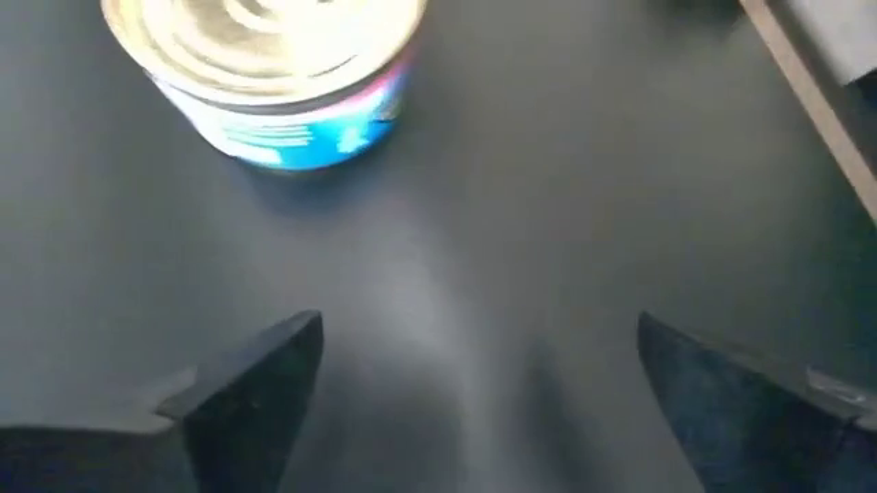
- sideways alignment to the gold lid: Left by 0.063 m
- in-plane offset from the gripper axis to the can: Left by 0.053 m / up by 0.061 m
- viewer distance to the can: 0.116 m
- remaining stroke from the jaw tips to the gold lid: 0.031 m
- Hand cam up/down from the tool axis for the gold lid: Up
